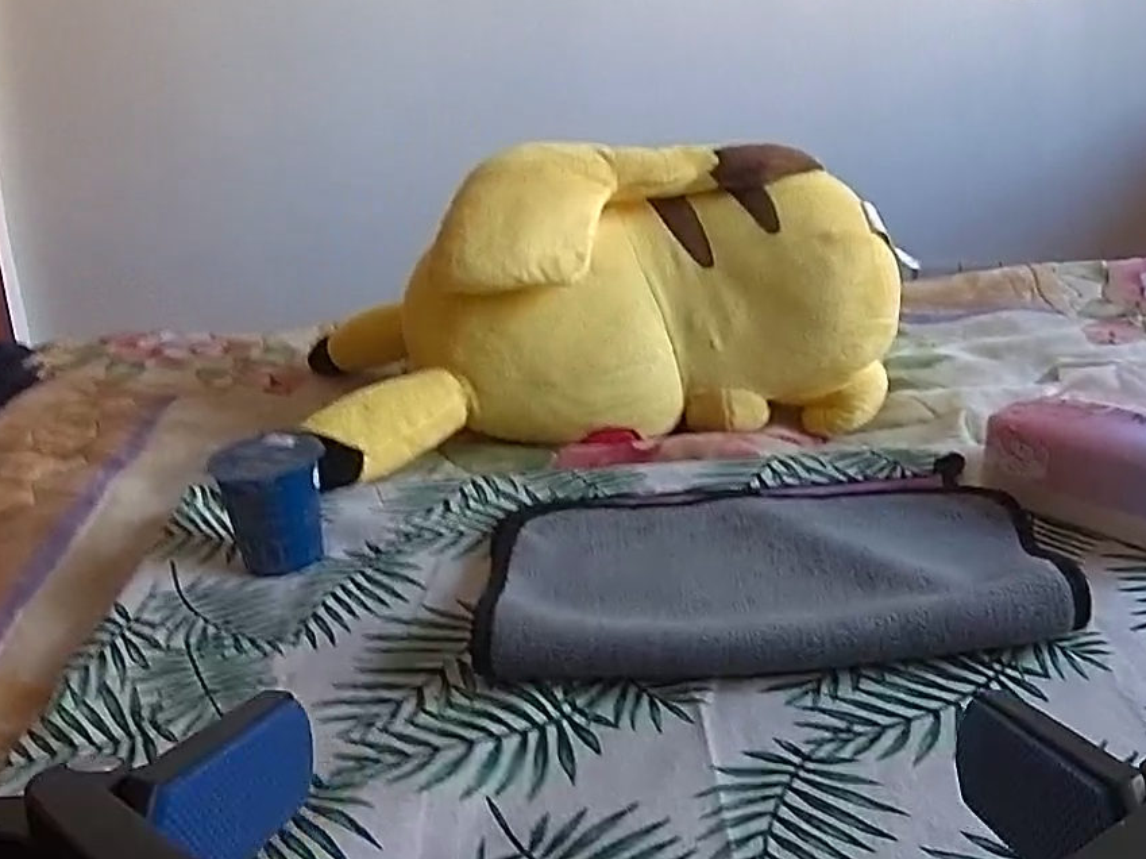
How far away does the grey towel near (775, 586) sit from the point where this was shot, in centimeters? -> Roughly 49 cm from the viewpoint.
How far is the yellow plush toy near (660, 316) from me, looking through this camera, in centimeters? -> Maybe 73 cm.
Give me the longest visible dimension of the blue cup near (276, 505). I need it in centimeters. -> Maybe 8 cm.
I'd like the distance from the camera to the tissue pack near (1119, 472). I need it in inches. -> Somewhere near 20 in.
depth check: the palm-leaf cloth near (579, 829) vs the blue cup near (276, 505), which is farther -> That's the blue cup.
